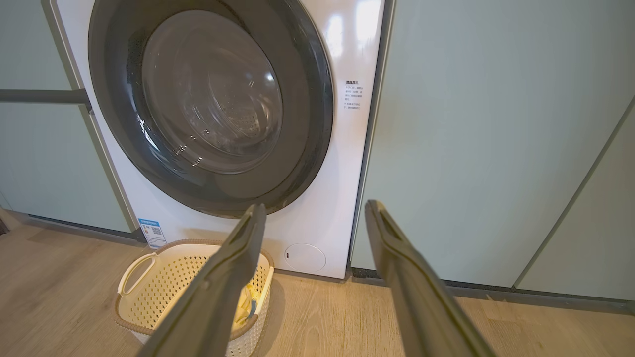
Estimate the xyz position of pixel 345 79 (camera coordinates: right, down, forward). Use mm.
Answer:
(47, -165, 412)

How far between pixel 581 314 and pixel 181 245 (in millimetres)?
1075

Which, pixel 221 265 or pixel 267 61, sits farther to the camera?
pixel 267 61

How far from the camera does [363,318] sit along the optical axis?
1.979 feet

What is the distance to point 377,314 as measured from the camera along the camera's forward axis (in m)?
0.615

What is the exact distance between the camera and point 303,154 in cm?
45.4

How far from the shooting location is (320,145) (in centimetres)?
43.1

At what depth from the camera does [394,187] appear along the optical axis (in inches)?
19.75

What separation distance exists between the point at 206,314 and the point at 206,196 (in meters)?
0.518

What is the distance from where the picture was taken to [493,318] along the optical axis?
2.017 feet

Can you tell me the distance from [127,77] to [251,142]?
267 mm

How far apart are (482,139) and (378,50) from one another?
243 millimetres

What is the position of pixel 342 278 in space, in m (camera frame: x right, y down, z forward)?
(0.067, 0.278, 0.669)

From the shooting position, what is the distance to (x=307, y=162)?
1.494 feet

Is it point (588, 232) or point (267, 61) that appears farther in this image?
point (588, 232)

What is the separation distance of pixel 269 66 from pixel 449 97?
308 millimetres

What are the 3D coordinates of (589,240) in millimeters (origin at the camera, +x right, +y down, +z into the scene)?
(589, 138, 500)

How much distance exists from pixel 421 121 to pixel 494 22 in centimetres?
17.2

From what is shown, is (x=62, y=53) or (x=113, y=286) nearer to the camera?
(x=62, y=53)

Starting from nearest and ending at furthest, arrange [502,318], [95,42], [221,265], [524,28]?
[221,265] < [524,28] < [95,42] < [502,318]

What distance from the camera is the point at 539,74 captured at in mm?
371

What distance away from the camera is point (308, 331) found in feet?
1.862

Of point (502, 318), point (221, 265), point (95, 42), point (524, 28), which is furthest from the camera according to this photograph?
point (502, 318)
